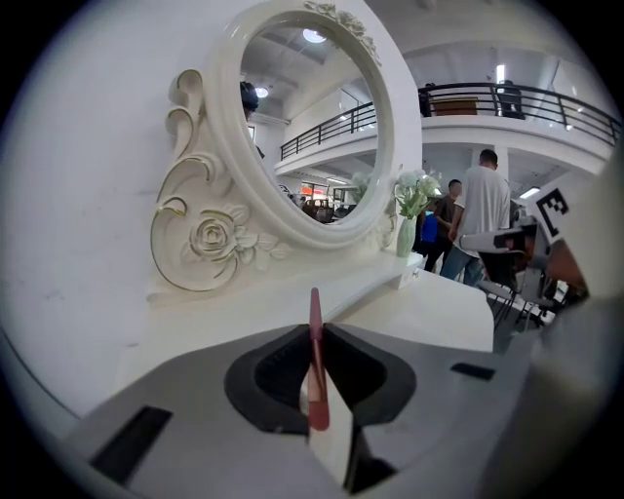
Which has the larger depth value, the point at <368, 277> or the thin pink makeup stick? the point at <368, 277>
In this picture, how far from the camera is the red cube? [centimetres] not in the image
